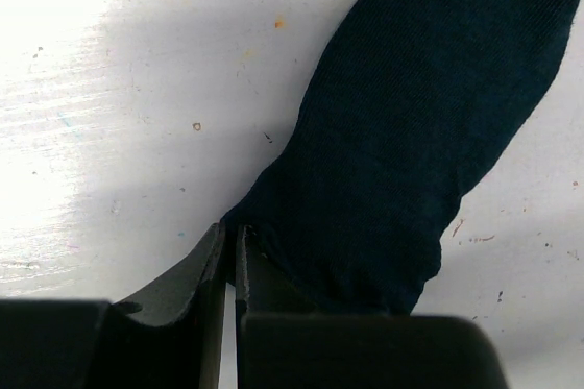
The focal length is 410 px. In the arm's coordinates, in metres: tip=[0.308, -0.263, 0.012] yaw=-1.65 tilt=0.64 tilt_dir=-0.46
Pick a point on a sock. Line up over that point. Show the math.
Sock: at (443, 57)
Going straight down, the gripper lands at: (230, 229)
Offset right in the picture ≈ 0.072 m
Offset up in the picture ≈ 0.062 m
Picture right, in the arm's axes = (cos(yaw), sin(yaw)) = (cos(-1.65), sin(-1.65)) = (-0.079, -0.997)
Picture up, in the arm's axes = (-sin(yaw), cos(yaw)) = (0.997, -0.079)
Move = offset right × picture right + offset up × picture up = 0.072 × (-0.079, -0.997) + 0.062 × (0.997, -0.079) = (0.056, -0.077) m
New position = tip + move = (0.308, -0.263) + (0.056, -0.077) = (0.364, -0.340) m
Length of the move = √(0.056² + (-0.077)²) = 0.095 m
Lined up before moving (within 0.02 m)? 0.095 ≥ 0.02, so no
